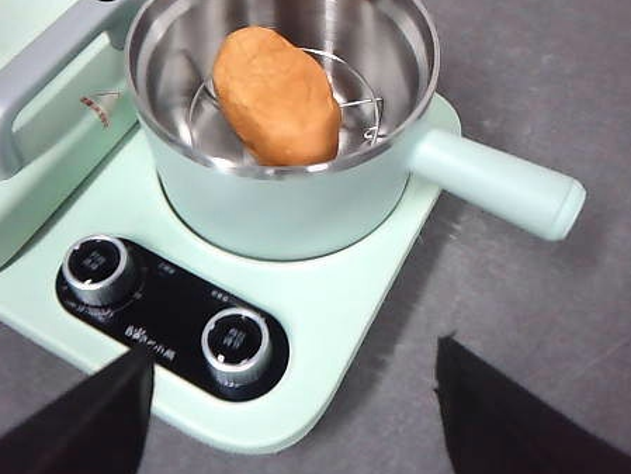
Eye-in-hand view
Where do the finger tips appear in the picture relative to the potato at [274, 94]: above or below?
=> below
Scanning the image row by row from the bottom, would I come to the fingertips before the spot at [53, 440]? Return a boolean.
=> false
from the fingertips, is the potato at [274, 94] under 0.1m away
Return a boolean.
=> false
